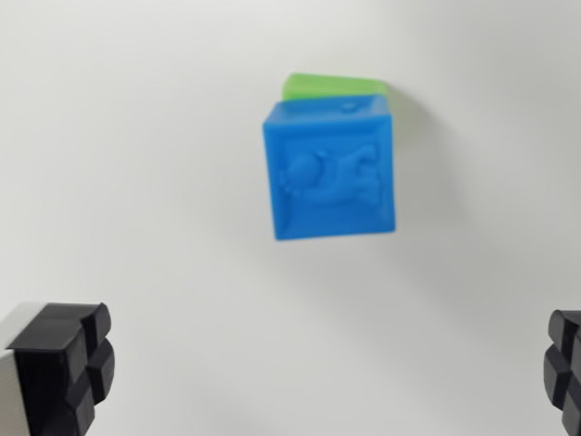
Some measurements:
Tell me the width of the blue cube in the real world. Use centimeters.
5.2

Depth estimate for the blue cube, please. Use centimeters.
23.1

